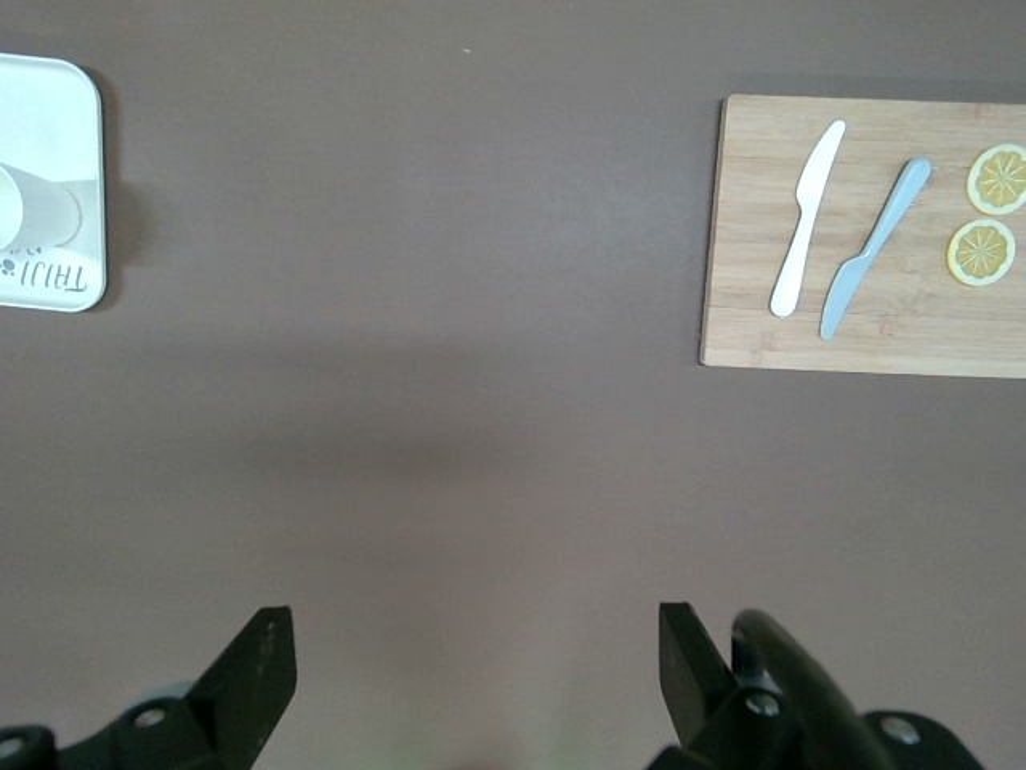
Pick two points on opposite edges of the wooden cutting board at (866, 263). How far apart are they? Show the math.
Real size ≈ 24.1 cm
Endpoints: (863, 371), (873, 101)
Apparent size = √((873 − 863)² + (371 − 101)²) = 270 px
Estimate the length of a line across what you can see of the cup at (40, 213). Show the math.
Real size ≈ 6.0 cm
Endpoints: (40, 177), (40, 246)
Apparent size = 246 − 177 = 69 px
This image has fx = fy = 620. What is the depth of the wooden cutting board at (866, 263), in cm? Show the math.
Depth = focal length × real size ÷ apparent size = 620 × 24.1 ÷ 270 = 55.3 cm
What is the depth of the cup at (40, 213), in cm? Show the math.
Depth = focal length × real size ÷ apparent size = 620 × 6.0 ÷ 69 = 53.9 cm
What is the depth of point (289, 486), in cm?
61.8
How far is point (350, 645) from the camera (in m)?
0.649
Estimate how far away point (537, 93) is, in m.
0.549
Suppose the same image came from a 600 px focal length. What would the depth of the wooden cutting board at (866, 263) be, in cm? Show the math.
Depth = focal length × real size ÷ apparent size = 600 × 24.1 ÷ 270 = 53.6 cm
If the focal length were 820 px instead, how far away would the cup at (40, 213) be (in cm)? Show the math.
Depth = focal length × real size ÷ apparent size = 820 × 6.0 ÷ 69 = 71.3 cm
